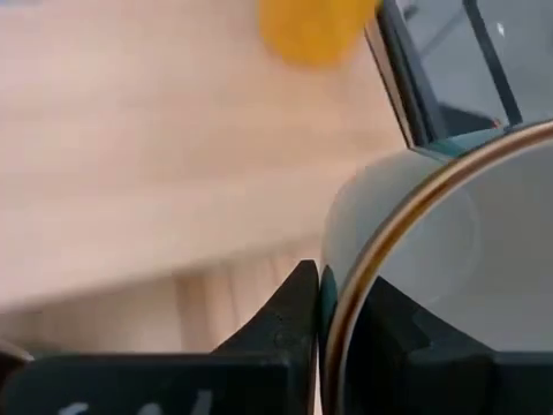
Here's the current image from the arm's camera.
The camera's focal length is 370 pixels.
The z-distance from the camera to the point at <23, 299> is 8 inches.
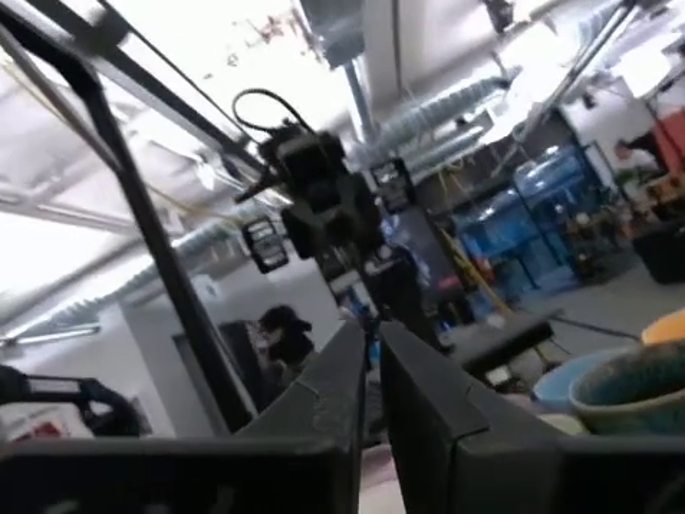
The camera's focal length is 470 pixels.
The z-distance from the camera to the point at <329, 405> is 3 inches.
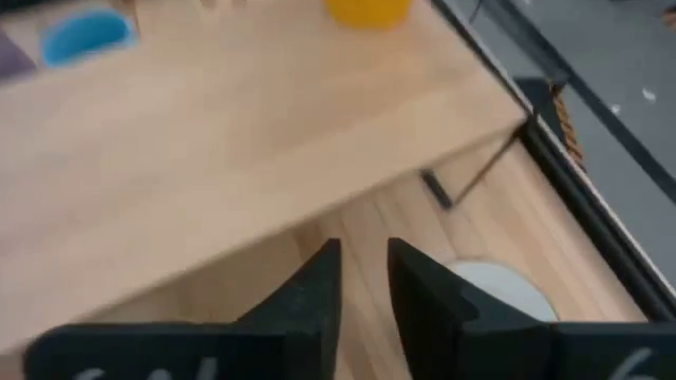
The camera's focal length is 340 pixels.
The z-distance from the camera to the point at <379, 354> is 12 inches.
